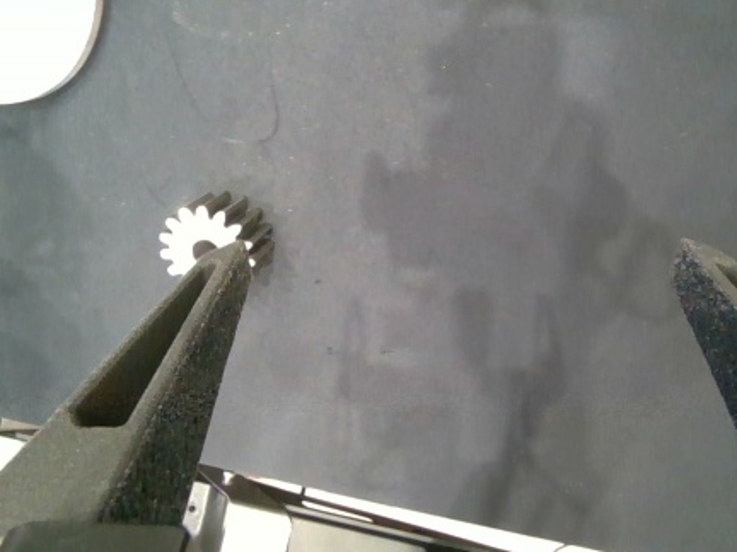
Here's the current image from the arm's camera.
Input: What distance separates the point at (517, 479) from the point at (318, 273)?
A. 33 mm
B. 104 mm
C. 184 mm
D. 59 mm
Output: C
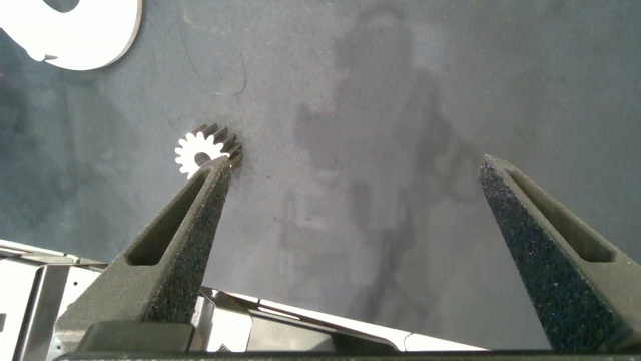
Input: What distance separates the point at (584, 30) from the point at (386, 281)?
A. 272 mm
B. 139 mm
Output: A
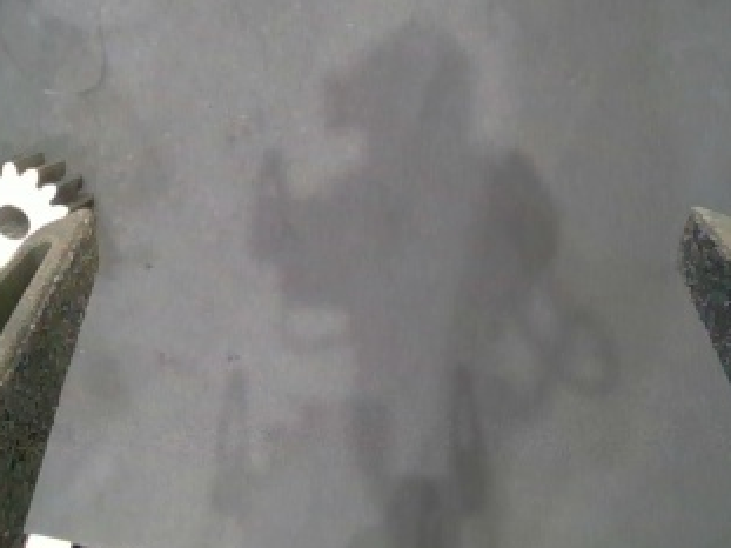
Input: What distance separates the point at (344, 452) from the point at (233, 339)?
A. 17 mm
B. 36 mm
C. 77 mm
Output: C
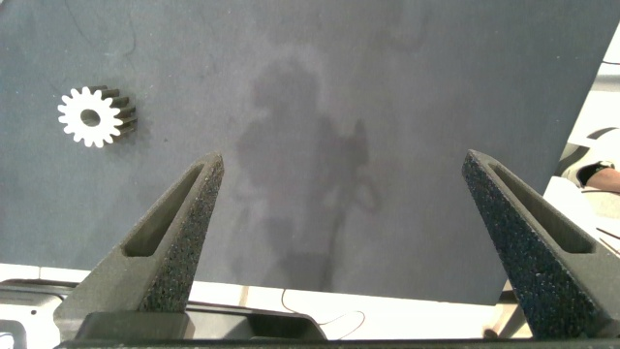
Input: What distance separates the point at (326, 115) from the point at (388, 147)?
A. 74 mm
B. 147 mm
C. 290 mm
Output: A
